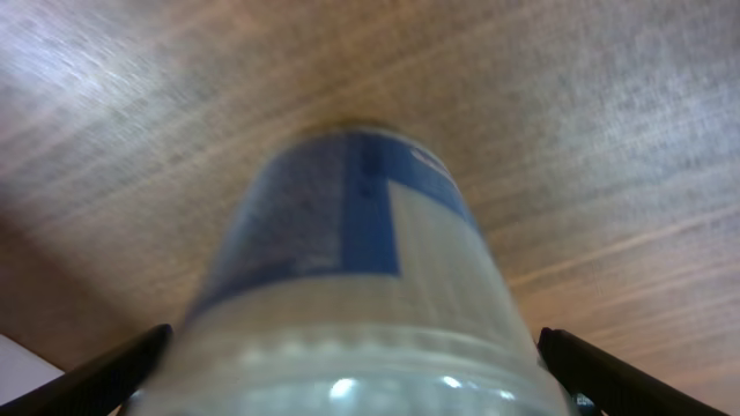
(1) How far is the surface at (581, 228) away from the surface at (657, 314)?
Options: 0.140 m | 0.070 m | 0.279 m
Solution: 0.070 m
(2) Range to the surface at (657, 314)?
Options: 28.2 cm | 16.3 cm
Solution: 16.3 cm
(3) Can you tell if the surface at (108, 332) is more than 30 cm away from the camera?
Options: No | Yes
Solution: No
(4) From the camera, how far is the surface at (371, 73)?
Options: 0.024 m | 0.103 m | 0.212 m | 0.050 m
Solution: 0.103 m
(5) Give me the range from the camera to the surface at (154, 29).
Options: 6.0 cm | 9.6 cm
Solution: 9.6 cm
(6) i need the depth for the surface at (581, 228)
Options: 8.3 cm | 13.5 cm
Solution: 13.5 cm
